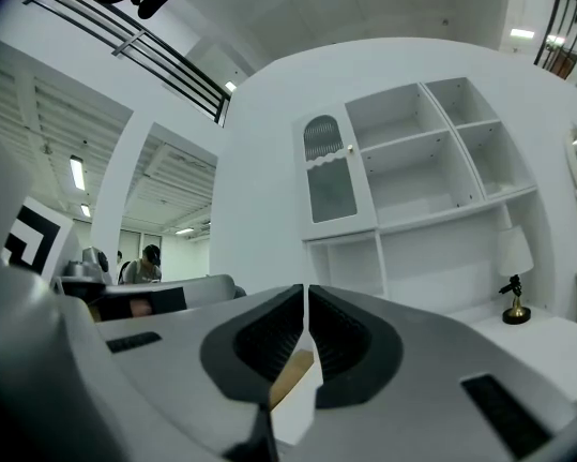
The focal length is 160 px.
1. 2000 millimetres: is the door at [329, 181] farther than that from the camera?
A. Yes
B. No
B.
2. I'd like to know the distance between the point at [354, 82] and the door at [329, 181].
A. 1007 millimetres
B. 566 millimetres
A.
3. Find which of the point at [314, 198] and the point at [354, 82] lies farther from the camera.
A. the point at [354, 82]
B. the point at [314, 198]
A.
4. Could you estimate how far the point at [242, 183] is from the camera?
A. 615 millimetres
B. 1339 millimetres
B.
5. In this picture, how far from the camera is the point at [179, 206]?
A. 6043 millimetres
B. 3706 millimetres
B.
